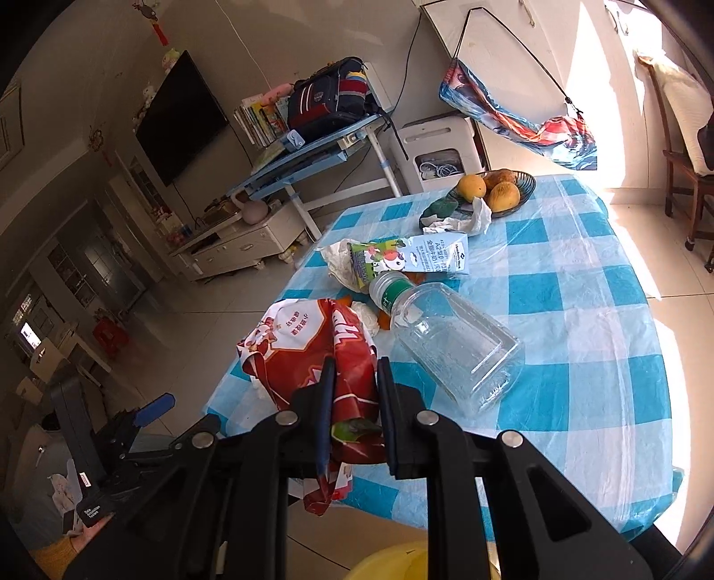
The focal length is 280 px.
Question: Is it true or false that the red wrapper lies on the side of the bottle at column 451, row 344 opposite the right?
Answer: true

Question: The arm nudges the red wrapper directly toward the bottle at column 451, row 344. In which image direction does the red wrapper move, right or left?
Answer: right

